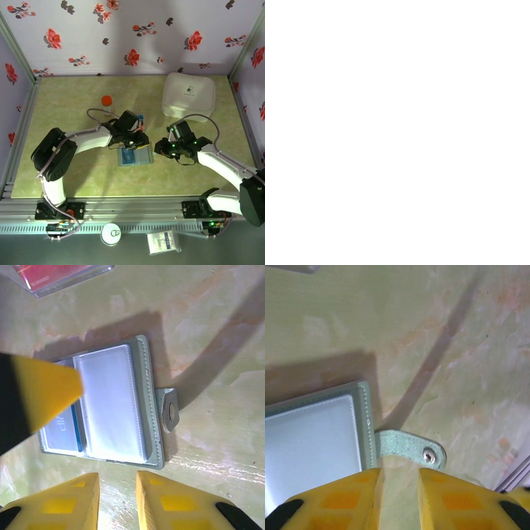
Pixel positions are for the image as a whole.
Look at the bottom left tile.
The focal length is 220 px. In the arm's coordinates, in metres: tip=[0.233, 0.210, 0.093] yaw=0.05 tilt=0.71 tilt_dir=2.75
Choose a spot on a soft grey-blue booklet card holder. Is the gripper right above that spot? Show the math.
Soft grey-blue booklet card holder: pixel (107, 403)
Where the gripper would land: (185, 433)
Gap right in the image ≈ -0.064 m
Gap up in the image ≈ 0.018 m
Image right, in the arm's axes = (cos(yaw), sin(yaw)) = (cos(0.05), sin(0.05)) = (0.999, 0.050)
Image up, in the arm's axes = (-sin(yaw), cos(yaw)) = (-0.050, 0.999)
Move = gap right × image right + gap up × image up = -0.064 × (0.999, 0.050) + 0.018 × (-0.050, 0.999) = (-0.065, 0.015) m
Target = tip + move = (0.233, 0.210) + (-0.065, 0.015) = (0.168, 0.225) m
Distance to move = √((-0.065)² + 0.015²) = 0.067 m
Lined up (within 0.02 m)? 0.067 ≥ 0.02, so no
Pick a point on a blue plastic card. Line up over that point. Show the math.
Blue plastic card: pixel (63, 431)
Where the gripper would land: (185, 433)
Gap right in the image ≈ -0.123 m
Gap up in the image ≈ -0.016 m
Image right, in the arm's axes = (cos(yaw), sin(yaw)) = (cos(0.05), sin(0.05)) = (0.999, 0.050)
Image up, in the arm's axes = (-sin(yaw), cos(yaw)) = (-0.050, 0.999)
Move = gap right × image right + gap up × image up = -0.123 × (0.999, 0.050) + (-0.016) × (-0.050, 0.999) = (-0.122, -0.022) m
Target = tip + move = (0.233, 0.210) + (-0.122, -0.022) = (0.111, 0.188) m
Distance to move = √((-0.122)² + (-0.022)²) = 0.124 m
Already lined up (within 0.02 m)? 0.124 ≥ 0.02, so no
